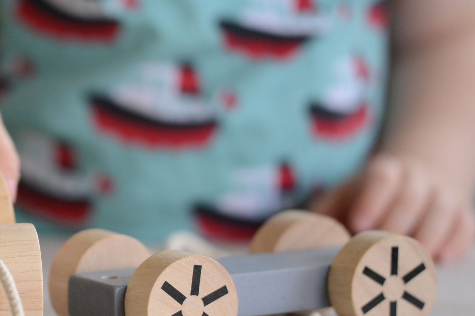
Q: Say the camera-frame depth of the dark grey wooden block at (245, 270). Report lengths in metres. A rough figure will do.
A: Its depth is about 0.48 m.
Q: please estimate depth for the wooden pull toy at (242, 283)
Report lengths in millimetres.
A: 477 mm from the camera.
